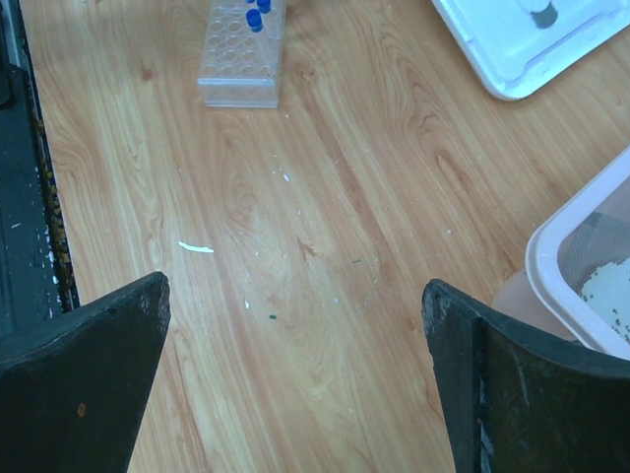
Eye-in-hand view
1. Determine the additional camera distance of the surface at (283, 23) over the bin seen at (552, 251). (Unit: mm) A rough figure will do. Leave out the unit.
228
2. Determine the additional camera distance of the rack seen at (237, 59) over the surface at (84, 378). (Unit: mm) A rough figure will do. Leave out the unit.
321
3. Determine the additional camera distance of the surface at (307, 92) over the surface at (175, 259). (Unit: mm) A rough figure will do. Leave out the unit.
58
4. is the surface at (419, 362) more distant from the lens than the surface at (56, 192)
no
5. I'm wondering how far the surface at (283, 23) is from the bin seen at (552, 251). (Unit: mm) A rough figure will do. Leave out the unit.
367
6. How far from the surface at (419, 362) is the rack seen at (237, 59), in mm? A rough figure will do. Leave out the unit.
327
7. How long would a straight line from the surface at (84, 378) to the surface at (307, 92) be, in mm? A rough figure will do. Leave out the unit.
393
